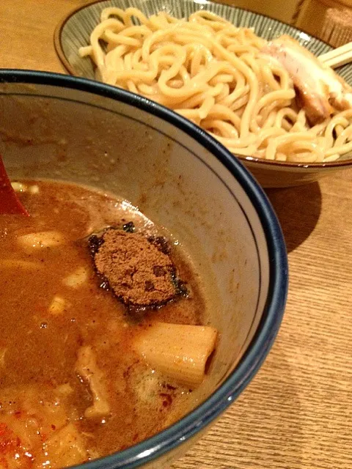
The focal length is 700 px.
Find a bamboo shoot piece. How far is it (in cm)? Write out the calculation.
Pixel: (177, 350)
Endpoints: (135, 340), (208, 357)
Size in pixels = sqrt((208 - 135)^2 + (357 - 340)^2) = 75 px
Real size: about 3.0 cm
Distance from the camera = focal length * real size / size in pixels = 700 * 3.0 / 75 = 28.0 cm
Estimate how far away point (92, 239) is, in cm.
32.2
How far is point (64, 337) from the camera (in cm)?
28.4
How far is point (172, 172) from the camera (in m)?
0.32
